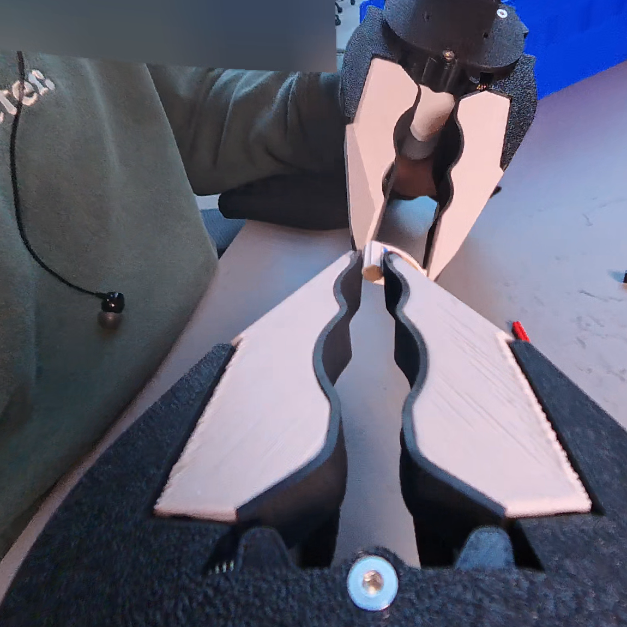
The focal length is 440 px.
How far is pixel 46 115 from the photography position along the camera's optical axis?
0.27m

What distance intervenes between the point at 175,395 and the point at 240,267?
0.27 metres

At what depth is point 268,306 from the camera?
0.30 meters

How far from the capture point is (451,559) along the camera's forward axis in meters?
0.16

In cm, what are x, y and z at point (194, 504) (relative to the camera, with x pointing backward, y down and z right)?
(-6.8, 2.8, -1.6)

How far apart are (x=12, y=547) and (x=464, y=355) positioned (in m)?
0.24

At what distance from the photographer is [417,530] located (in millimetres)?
170

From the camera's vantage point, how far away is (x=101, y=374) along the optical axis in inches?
10.25

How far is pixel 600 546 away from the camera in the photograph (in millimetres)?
55

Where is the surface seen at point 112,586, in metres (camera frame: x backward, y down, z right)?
(-0.061, 0.034, -0.024)

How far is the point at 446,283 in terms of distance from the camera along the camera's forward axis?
269 mm

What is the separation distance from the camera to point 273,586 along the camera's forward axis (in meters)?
0.05

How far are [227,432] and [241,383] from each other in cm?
1.2

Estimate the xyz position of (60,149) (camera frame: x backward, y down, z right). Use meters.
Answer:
(-0.270, -0.093, -0.138)

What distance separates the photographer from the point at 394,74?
20.0cm
